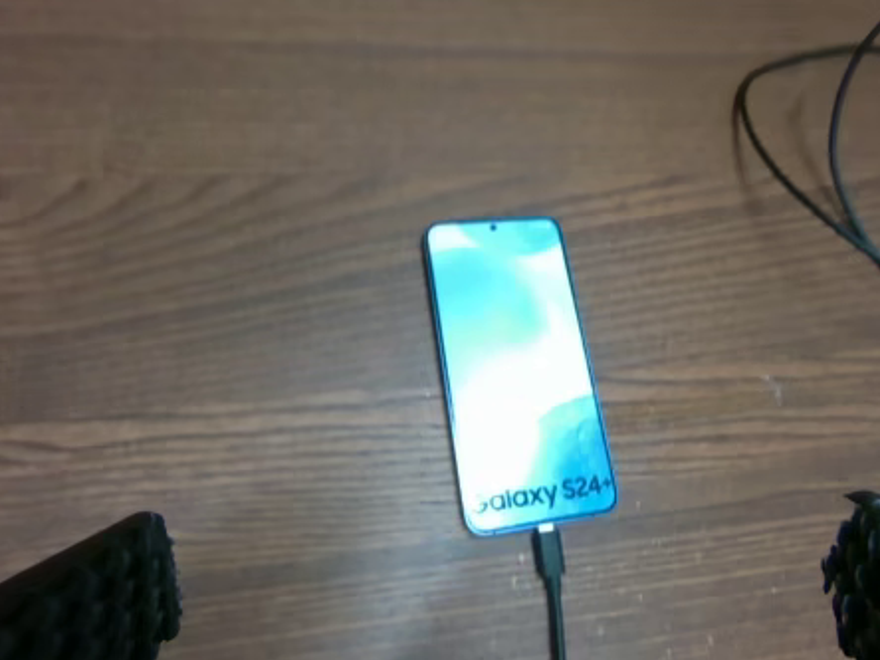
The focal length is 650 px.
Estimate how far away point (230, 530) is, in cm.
27.9
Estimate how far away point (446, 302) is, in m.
0.326
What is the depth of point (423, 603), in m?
0.284
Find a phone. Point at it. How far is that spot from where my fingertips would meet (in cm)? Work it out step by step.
Where the fingertips would meet: pixel (478, 548), depth ≈ 9.5 cm
Phone: pixel (516, 371), depth ≈ 32.0 cm
Forward = object depth - fingertip depth = 32.0 - 9.5 = 22.5 cm
Right of the fingertips ≈ 1.6 cm
Down from the fingertips ≈ -0.8 cm
Straight-line distance = √(forward² + right² + down²) = √(22.5² + 1.6² + (-0.8)²) = 22.6 cm
